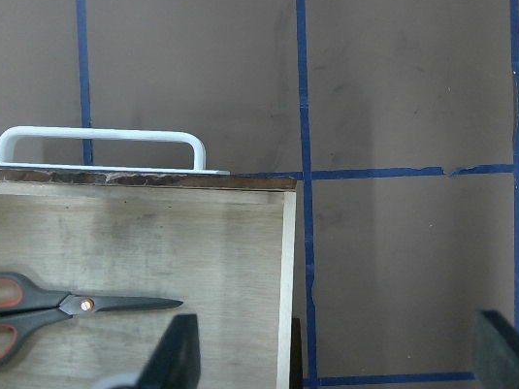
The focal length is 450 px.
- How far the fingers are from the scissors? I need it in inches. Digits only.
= 12.9
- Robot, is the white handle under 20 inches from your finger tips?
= yes
